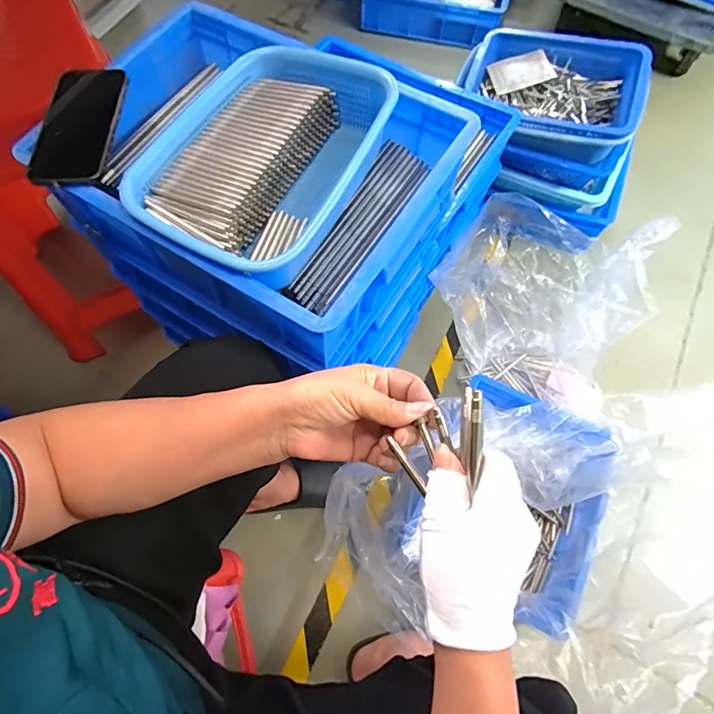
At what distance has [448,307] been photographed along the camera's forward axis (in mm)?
930

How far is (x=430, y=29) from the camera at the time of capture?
4.362ft

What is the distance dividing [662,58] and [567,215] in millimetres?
749

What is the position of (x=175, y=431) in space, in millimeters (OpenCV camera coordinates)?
(-138, 57, 316)

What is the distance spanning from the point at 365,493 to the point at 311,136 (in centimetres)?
56.4

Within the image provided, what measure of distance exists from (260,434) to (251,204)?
263mm

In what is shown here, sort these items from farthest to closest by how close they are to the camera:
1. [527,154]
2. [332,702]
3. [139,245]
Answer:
1. [527,154]
2. [139,245]
3. [332,702]

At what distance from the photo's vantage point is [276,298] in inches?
15.01

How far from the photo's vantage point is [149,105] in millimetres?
555

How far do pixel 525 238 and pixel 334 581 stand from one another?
81.9 cm

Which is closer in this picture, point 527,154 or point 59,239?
point 527,154

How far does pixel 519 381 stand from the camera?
0.885 metres

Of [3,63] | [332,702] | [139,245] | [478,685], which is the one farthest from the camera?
[3,63]

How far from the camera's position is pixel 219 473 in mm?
338

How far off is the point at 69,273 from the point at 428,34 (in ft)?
4.023

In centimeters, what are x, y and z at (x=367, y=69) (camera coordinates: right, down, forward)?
(0.8, -31.5, 49.3)

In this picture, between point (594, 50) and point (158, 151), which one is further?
point (594, 50)

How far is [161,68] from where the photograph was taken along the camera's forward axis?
0.548m

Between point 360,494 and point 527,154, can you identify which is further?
point 527,154

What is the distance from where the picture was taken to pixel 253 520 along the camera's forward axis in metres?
0.775

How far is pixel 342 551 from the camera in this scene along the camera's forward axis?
74.1 centimetres

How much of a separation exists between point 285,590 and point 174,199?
2.084ft

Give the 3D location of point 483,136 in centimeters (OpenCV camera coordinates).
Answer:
(21.3, -37.7, 78.2)
